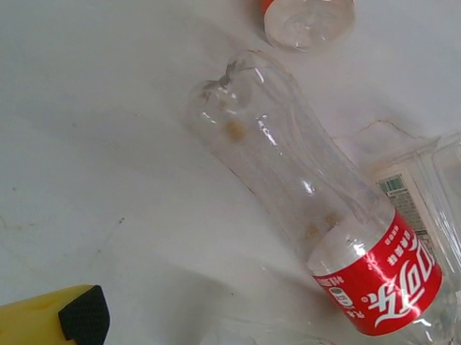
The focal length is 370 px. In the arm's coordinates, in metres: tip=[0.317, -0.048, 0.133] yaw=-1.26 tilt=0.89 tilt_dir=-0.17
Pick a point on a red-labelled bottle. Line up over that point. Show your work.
Red-labelled bottle: at (375, 279)
Going straight down, the gripper lands at: (176, 293)
Error right in the picture ≈ 0.086 m
Error up in the picture ≈ 0.006 m
Picture right, in the arm's axes = (cos(yaw), sin(yaw)) = (cos(-1.26), sin(-1.26)) = (0.306, -0.952)
Picture up, in the arm's axes = (-sin(yaw), cos(yaw)) = (0.952, 0.306)
Move = error right × picture right + error up × picture up = 0.086 × (0.306, -0.952) + 0.006 × (0.952, 0.306) = (0.032, -0.080) m
New position = tip + move = (0.317, -0.048) + (0.032, -0.080) = (0.349, -0.128) m
Length of the move = √(0.032² + (-0.080)²) = 0.086 m
Already lined up (within 0.02 m)? 0.086 ≥ 0.02, so no
